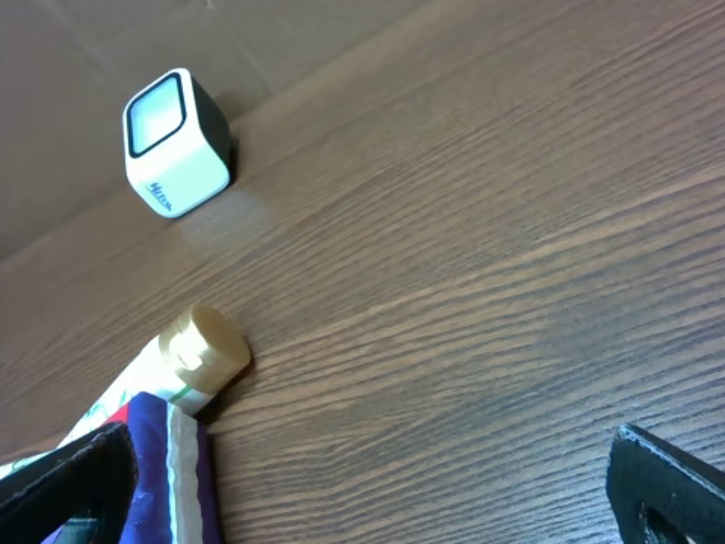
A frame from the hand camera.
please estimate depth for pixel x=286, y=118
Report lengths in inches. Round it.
~20 in
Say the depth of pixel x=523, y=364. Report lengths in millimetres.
~207 mm
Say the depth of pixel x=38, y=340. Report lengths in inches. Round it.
~19 in
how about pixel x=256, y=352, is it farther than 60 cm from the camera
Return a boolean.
False
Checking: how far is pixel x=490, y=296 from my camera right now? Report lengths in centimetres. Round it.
~24 cm
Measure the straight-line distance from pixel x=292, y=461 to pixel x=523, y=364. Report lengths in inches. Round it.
~5 in
